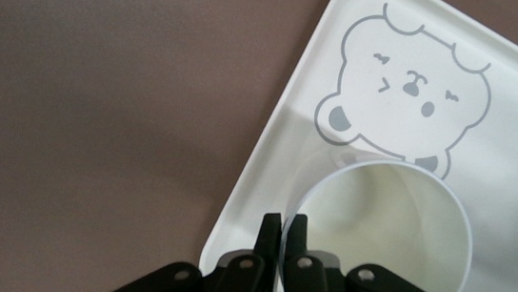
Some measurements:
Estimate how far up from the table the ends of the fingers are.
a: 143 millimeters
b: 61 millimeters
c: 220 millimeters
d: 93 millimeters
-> b
